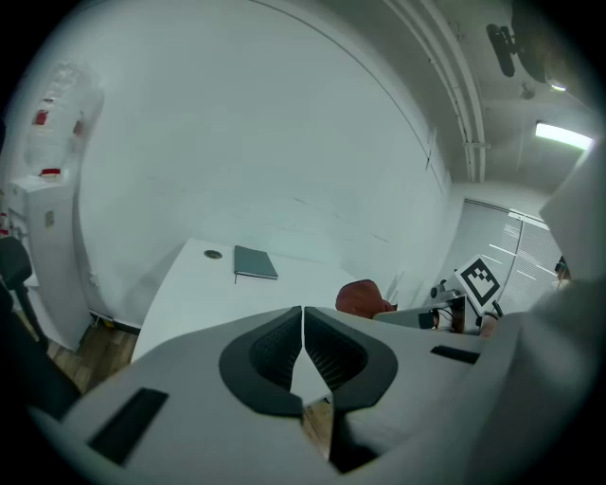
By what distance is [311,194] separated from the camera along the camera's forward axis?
75.8cm

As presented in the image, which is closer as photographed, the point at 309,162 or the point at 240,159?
the point at 240,159

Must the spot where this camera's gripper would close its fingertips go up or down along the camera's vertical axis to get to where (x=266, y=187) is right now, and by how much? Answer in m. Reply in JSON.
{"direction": "up", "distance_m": 0.314}

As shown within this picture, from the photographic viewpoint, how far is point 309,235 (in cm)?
83.2

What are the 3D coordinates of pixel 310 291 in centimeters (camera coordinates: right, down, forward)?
(2.3, 19.5, 54.6)

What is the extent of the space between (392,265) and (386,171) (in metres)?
1.012

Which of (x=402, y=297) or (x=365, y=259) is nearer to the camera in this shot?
(x=365, y=259)

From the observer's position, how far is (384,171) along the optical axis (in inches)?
38.55

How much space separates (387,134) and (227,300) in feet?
4.730

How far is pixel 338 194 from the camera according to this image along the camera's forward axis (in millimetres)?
839

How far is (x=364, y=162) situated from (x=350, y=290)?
95.5 cm

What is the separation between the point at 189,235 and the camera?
54.1 centimetres

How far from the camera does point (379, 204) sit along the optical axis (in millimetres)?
1046

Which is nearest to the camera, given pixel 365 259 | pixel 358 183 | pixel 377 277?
pixel 358 183

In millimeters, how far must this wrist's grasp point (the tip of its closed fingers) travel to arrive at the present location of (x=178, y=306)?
317

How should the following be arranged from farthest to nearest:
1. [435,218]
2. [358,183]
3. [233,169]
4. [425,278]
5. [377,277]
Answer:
[425,278] → [435,218] → [377,277] → [358,183] → [233,169]

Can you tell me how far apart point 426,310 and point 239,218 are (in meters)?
0.696

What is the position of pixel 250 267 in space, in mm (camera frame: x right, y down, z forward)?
(-197, 95, 504)

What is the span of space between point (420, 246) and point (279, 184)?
2190 millimetres

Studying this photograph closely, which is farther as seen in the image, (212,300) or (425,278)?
(425,278)

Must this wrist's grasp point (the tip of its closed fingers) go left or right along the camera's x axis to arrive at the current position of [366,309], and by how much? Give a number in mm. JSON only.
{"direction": "right", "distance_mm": 79}

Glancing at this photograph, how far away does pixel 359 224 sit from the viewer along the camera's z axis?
3.283 feet

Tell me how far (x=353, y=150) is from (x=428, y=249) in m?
2.344

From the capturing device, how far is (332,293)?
59.7 cm

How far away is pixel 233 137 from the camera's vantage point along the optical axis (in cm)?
50.5

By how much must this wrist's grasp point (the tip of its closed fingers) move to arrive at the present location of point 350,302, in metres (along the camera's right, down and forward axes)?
(0.062, 0.037, 0.088)

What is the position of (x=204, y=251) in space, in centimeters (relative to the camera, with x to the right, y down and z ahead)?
(-38.8, 3.7, 49.0)
